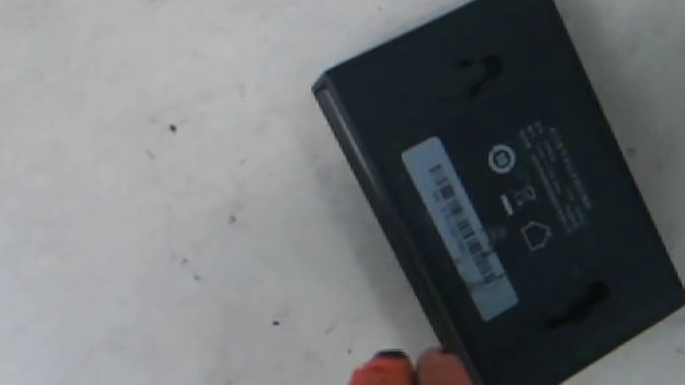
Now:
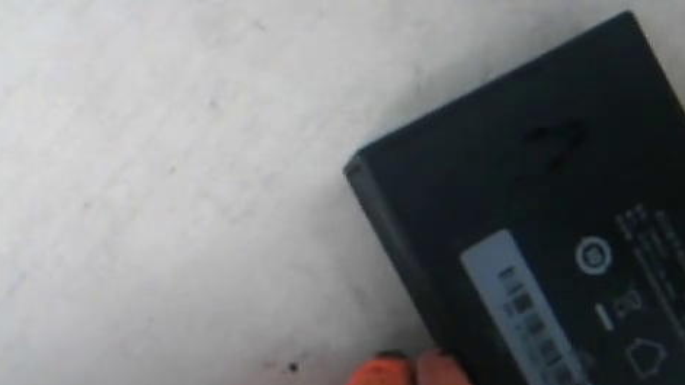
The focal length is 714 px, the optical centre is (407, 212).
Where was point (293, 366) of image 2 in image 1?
[173, 128]
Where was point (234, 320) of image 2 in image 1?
[134, 79]
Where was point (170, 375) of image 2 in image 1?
[75, 106]
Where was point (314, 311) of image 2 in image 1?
[201, 91]
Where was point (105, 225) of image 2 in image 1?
out of view
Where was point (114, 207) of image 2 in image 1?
out of view
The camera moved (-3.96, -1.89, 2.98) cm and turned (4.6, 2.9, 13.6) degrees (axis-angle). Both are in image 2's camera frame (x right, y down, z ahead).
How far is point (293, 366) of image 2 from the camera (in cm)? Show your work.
Match in image 1: (173, 128)
Lens distortion: small
Corrected for the turn = (173, 128) rotated by (-4.6, -2.9, -13.6) degrees = (127, 247)
Parallax in x = 127 − 293 = -166 px
Pixels from centre = 127 − 407 = -280 px
Depth = (focal length × move right − pixels from centre × move ahead) / parallax = (714 × (-3.96) − (-280) × 2.98) / (-166) = (-2827.44 − (-834.4)) / (-166) = -1993.04 / (-166) = 12.0 cm
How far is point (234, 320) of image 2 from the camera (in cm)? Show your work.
Match in image 1: (134, 79)
Lens distortion: small
Corrected for the turn = (134, 79) rotated by (-4.6, -2.9, -13.6) degrees = (77, 208)
Parallax in x = 77 − 234 = -157 px
Pixels from centre = 77 − 407 = -330 px
Depth = (focal length × move right − pixels from centre × move ahead) / parallax = (714 × (-3.96) − (-330) × 2.98) / (-157) = (-2827.44 − (-983.4)) / (-157) = -1844.04 / (-157) = 11.7 cm
